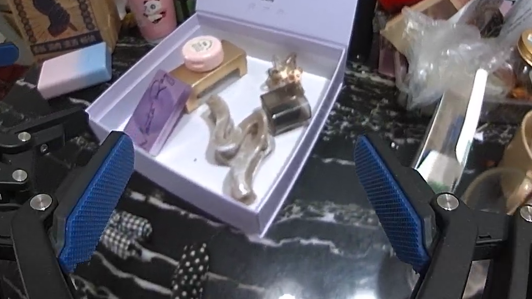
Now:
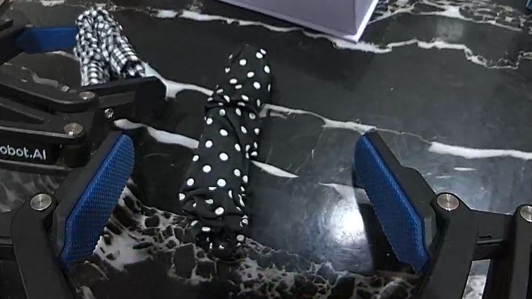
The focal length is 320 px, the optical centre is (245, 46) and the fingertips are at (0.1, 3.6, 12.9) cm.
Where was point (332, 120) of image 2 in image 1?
[243, 284]
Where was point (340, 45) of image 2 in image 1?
[251, 239]
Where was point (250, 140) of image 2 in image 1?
[198, 295]
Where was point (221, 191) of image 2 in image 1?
out of view
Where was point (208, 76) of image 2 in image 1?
[170, 249]
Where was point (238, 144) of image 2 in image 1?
out of view
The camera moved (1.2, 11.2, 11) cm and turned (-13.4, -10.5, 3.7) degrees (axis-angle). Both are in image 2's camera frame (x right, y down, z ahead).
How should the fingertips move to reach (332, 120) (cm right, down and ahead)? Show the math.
Same point in image 1: (243, 284)
Lens distortion: too large to triangulate
Depth ~ 14.5 cm
Right of the camera ~ 4.1 cm
Down from the camera ~ 3.5 cm
Offset = (right, down, depth) - fingertips = (4.1, 3.5, 14.5) - (0.1, 3.6, 12.9) = (4.0, -0.1, 1.6) cm
Between the fingers? no
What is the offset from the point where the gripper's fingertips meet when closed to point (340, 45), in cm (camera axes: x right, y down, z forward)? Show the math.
Same point in image 1: (251, 239)
Lens distortion: too large to triangulate
Depth ~ 17.1 cm
Right of the camera ~ 5.3 cm
Down from the camera ~ 0.0 cm
Offset = (right, down, depth) - fingertips = (5.3, 0.0, 17.1) - (0.1, 3.6, 12.9) = (5.2, -3.6, 4.2) cm
Between the fingers? no
